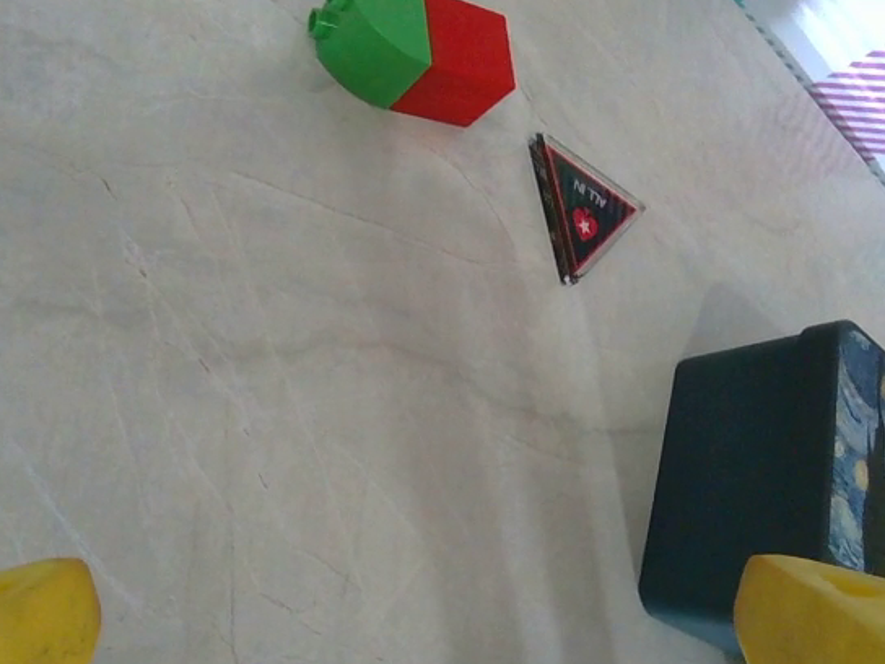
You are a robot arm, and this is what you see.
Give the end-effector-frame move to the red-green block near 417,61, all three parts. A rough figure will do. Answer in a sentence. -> Reaching the red-green block near 417,61 means the fingers travel 0 cm right, 7 cm up and 17 cm forward.
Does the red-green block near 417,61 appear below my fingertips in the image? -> No.
